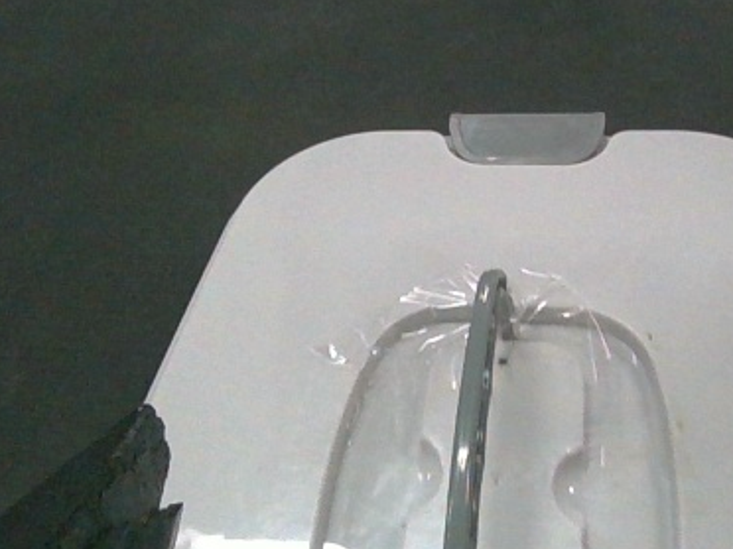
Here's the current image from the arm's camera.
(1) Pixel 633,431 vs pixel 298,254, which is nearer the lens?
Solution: Pixel 633,431
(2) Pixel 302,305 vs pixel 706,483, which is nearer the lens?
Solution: Pixel 706,483
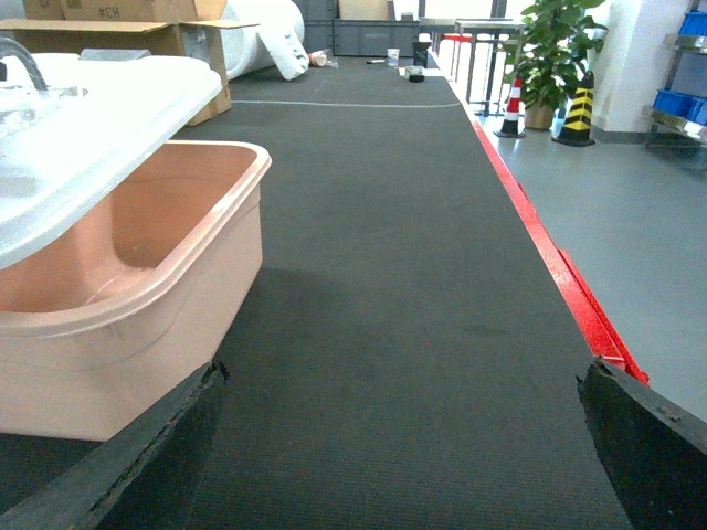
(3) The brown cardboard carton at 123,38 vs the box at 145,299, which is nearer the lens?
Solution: The box
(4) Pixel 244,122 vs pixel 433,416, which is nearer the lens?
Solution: Pixel 433,416
